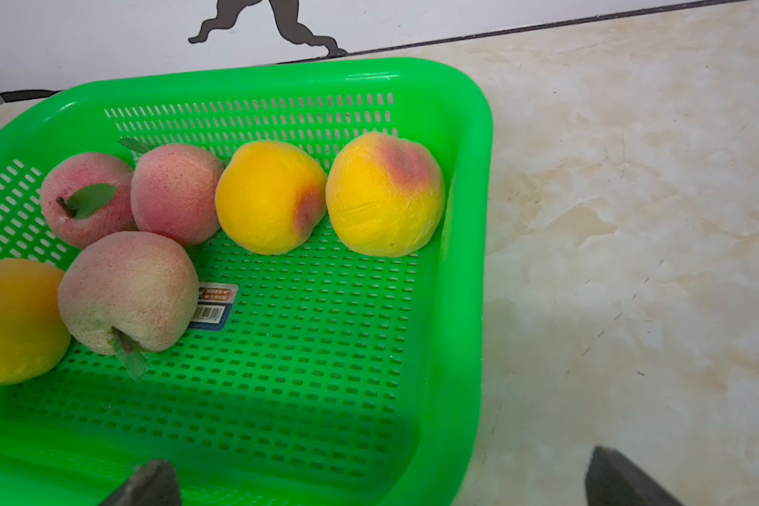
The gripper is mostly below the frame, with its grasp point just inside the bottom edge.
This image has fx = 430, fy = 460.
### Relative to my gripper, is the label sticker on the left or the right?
Left

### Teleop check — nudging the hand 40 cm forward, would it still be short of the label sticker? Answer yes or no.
No

